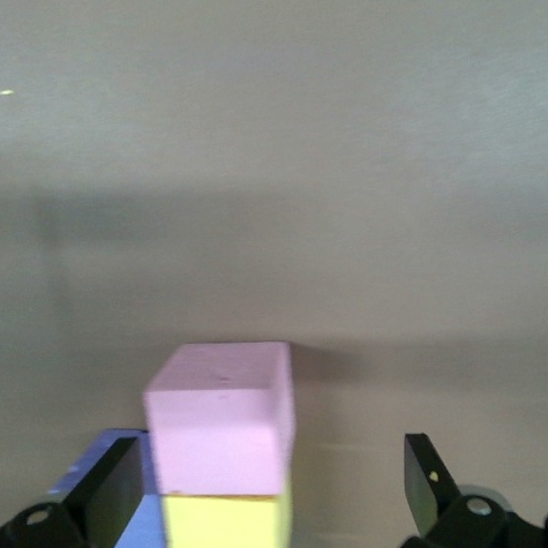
Input: If the photo is revealed on screen with a downward wipe, which of the yellow block seen at x=202, y=524 or the pink block seen at x=220, y=398 shows up first?
Output: the pink block
Input: From the camera's view, if the gripper moved a little leftward, would the space between it and the blue block seen at x=143, y=537 get smaller or larger?
Output: smaller
